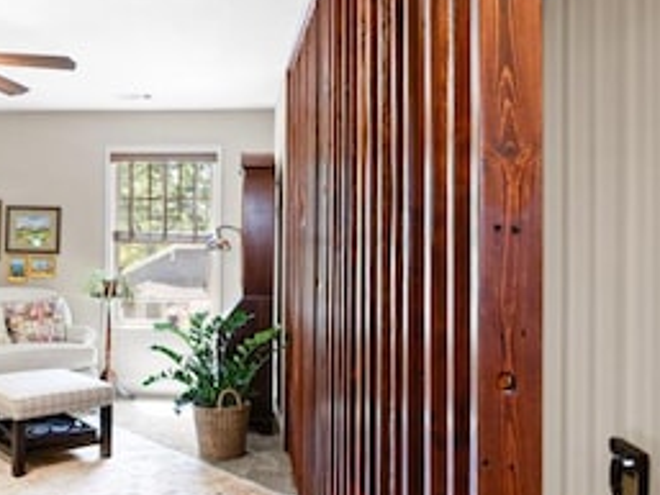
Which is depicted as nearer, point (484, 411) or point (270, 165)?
point (484, 411)

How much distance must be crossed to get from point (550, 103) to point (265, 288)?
234 centimetres

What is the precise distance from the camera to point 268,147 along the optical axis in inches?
233

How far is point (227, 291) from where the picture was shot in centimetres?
585

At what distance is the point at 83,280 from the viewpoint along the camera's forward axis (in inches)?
224

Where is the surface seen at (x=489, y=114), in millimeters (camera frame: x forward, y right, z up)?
(1097, 223, 202)

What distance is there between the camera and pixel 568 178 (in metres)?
3.01

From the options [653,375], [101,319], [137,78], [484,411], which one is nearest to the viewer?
[484,411]

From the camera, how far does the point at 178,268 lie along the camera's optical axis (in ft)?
19.2

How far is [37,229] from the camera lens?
18.3ft

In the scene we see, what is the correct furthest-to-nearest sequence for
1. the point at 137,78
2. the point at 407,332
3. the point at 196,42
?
1. the point at 137,78
2. the point at 196,42
3. the point at 407,332

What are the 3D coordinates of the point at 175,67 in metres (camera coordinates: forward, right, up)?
(4.43, -1.08, 1.23)

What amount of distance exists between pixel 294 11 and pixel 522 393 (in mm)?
2824

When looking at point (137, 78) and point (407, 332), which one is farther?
point (137, 78)

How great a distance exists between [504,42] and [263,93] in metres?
4.35

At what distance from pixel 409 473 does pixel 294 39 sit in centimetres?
303

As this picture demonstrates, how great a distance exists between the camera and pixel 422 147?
137cm

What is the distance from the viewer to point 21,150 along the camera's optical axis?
557 centimetres

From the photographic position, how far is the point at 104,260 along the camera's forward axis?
18.8 feet

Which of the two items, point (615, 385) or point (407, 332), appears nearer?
point (407, 332)

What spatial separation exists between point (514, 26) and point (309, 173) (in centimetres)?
200

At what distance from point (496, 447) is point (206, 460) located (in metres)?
3.30

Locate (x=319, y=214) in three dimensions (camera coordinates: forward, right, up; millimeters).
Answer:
(2744, -71, 134)
